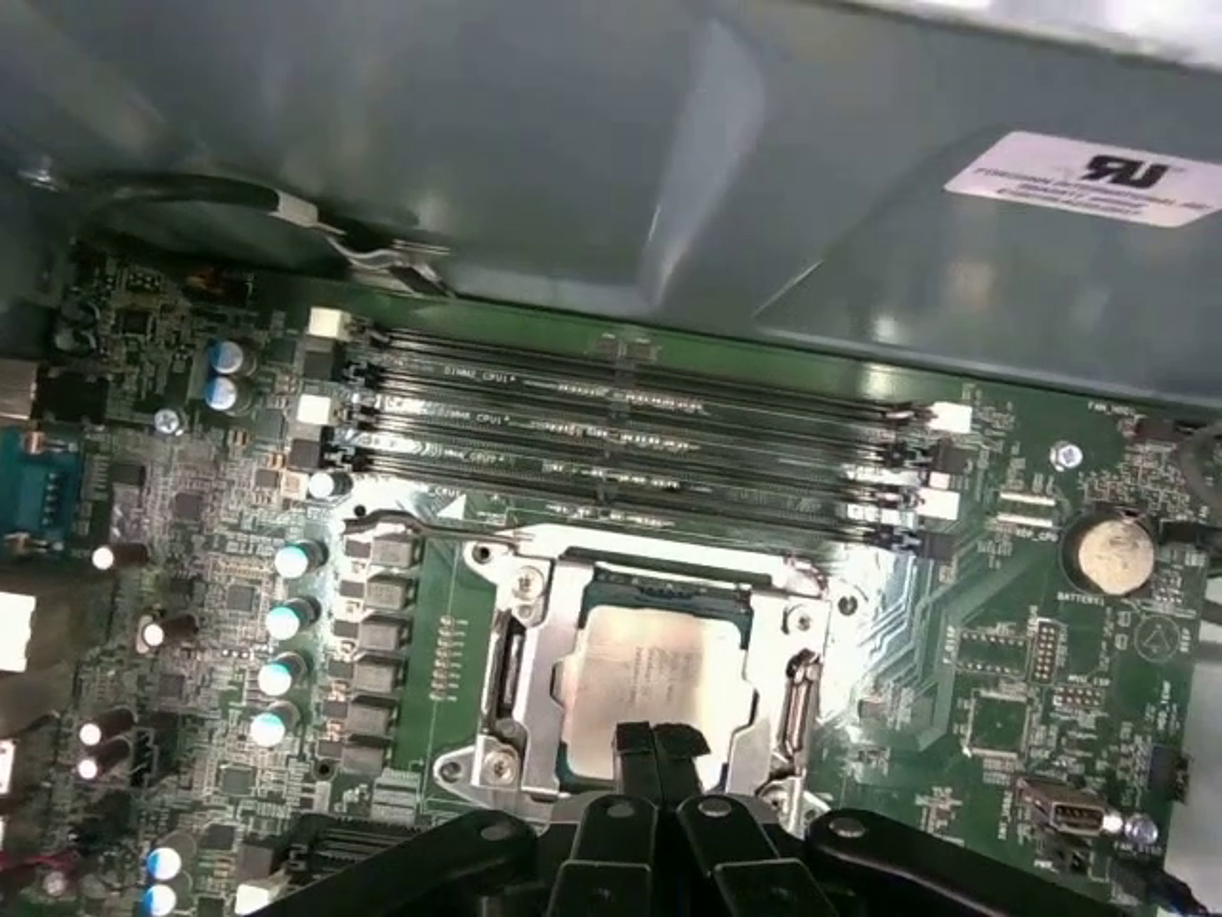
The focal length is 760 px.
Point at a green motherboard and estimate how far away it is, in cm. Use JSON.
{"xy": [485, 478], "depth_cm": 19.1}
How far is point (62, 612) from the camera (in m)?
0.170
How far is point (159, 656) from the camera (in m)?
0.189
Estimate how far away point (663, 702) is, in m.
0.186
